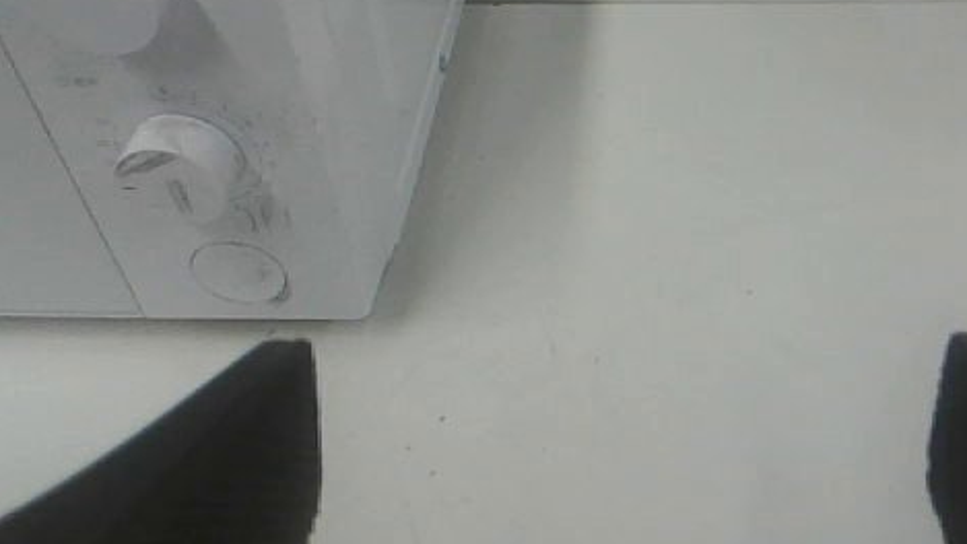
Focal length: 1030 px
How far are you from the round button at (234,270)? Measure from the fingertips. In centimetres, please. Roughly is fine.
approx. 32 centimeters
